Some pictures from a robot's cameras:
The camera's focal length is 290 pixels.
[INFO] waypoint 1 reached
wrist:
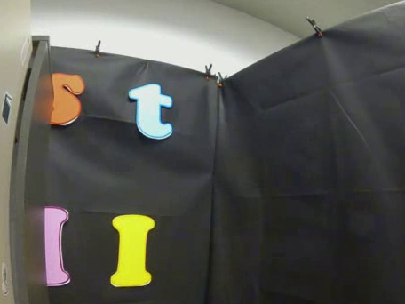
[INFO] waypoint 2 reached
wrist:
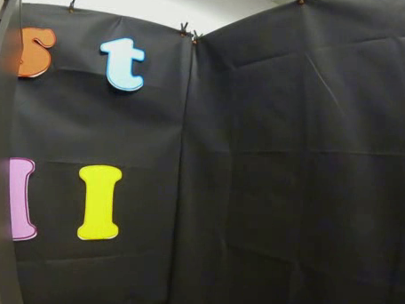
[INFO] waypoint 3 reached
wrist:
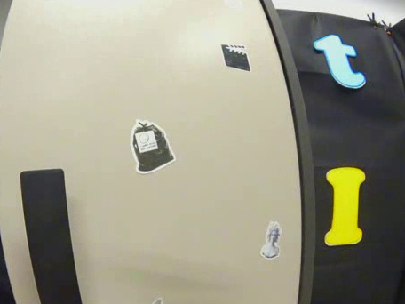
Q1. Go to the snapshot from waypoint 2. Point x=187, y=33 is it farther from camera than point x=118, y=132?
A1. Yes

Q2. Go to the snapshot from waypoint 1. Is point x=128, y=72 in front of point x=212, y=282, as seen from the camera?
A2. No

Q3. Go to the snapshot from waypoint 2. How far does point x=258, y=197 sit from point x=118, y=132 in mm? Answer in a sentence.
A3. My estimate is 267 mm.

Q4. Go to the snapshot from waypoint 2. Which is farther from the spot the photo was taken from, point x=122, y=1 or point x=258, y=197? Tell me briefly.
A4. Point x=122, y=1, by depth.

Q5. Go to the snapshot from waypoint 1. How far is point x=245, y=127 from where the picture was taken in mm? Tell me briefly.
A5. 531 mm from the camera.

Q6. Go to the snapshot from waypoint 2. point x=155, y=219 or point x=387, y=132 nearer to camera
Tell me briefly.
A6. Looks like point x=387, y=132.

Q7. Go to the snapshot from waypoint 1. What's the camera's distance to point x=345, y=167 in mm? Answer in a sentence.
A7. Its depth is about 348 mm.

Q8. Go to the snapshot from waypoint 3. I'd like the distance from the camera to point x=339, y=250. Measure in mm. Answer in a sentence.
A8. It's about 419 mm away.

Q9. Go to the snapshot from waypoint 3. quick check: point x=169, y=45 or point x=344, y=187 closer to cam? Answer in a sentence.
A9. Pretty sure it's point x=169, y=45.

